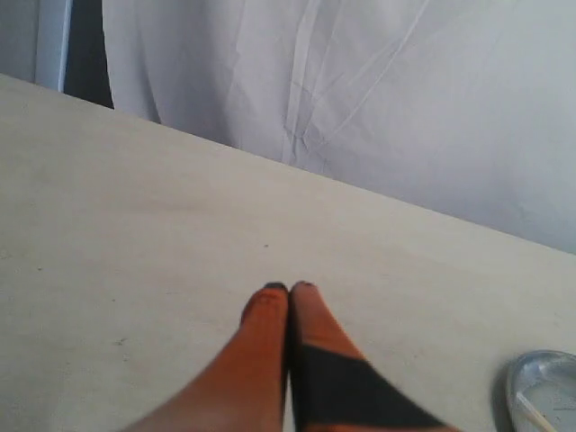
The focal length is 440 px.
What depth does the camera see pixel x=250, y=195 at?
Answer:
56.8 cm
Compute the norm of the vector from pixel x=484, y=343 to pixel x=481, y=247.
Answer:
22.6 cm
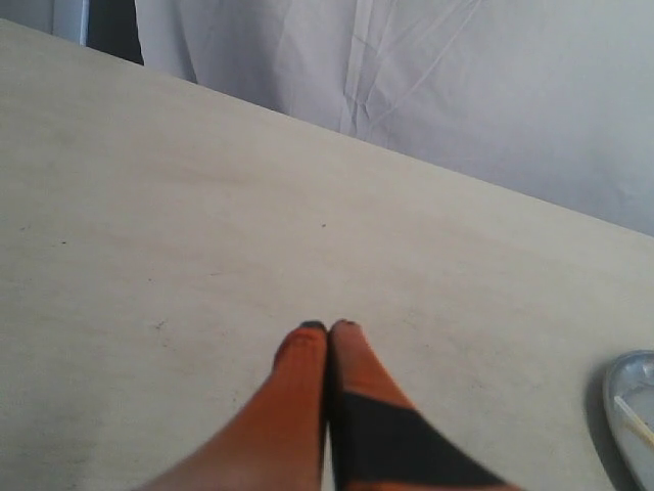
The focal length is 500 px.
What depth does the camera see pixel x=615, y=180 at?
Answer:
81.3 cm
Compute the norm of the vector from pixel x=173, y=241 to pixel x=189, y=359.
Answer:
10.9 cm
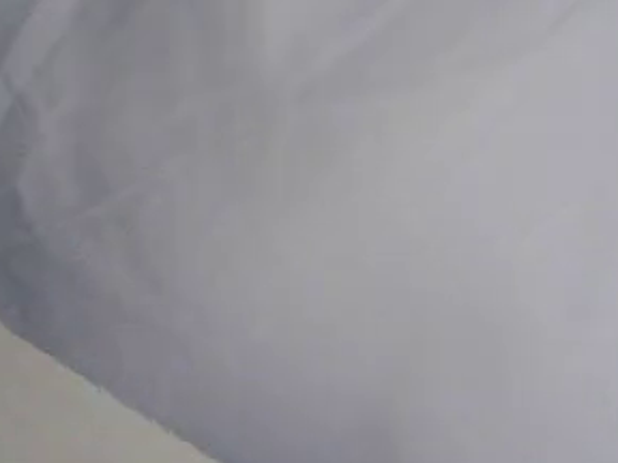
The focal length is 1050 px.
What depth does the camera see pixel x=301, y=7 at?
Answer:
75.8 cm
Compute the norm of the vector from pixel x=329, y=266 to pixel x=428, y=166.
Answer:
11.2 cm
